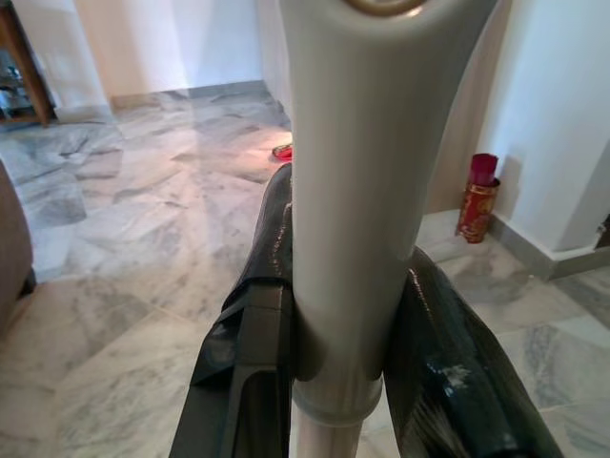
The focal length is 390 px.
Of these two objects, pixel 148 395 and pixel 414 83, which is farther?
pixel 148 395

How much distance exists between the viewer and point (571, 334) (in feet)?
3.25

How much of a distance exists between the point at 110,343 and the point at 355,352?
3.704 ft

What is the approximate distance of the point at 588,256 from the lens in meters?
1.14

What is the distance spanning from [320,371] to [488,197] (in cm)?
127.3

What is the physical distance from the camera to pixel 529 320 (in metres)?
1.03

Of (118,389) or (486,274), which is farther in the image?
(486,274)

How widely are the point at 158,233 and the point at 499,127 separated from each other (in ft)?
4.02

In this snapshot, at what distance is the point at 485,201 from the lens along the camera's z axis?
122.1cm

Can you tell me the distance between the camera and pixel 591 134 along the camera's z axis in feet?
3.08

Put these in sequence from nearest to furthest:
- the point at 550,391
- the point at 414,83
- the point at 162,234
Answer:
the point at 414,83 → the point at 550,391 → the point at 162,234

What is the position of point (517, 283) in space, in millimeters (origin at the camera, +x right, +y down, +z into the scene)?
(626, 173, 1150)

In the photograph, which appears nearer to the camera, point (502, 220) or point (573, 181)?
point (573, 181)

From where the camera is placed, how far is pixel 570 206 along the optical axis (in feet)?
3.38

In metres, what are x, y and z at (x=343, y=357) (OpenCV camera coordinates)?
(0.007, 0.025, 0.074)

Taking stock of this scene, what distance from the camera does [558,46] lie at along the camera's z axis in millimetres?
981

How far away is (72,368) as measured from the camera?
0.97 metres

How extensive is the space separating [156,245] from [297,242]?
1409 mm

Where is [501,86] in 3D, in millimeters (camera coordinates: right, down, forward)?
(602, -431, 1193)

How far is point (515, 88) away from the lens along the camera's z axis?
45.07 inches

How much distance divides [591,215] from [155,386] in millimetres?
1215

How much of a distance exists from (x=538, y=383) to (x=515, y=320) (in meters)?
0.18

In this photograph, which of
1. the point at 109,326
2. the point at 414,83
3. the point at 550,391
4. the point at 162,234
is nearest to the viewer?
the point at 414,83
